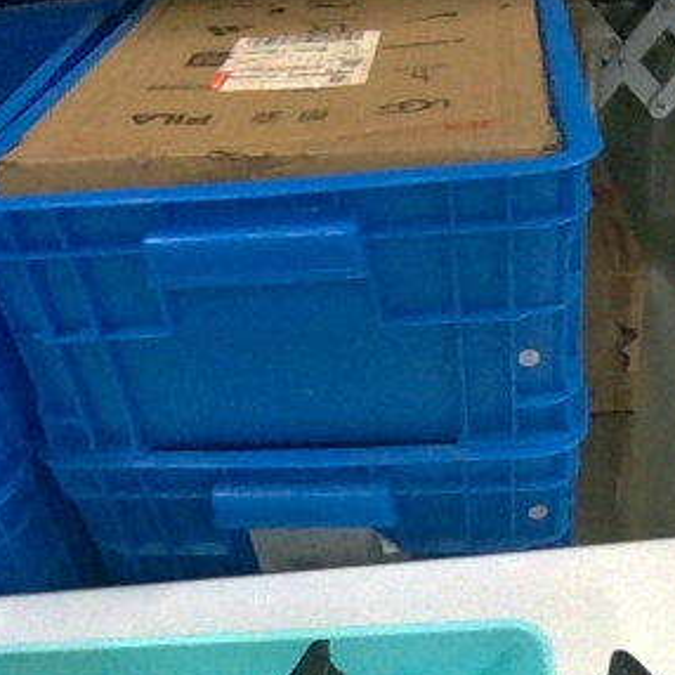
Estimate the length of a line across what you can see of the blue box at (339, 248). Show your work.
True size ≈ 29.7 cm
Edges: (11, 324), (588, 192)
Size in the image = √((588 - 11)² + (324 - 192)²) = 592 px
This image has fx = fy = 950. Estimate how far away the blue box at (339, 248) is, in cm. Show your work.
Depth = focal length · true size / size in the image = 950 · 29.7 / 592 = 47.7 cm
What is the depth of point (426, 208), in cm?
43.1
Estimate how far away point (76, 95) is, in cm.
56.9
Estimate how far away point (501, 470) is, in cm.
52.0
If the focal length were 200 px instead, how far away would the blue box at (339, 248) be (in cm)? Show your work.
Depth = focal length · true size / size in the image = 200 · 29.7 / 592 = 10.0 cm
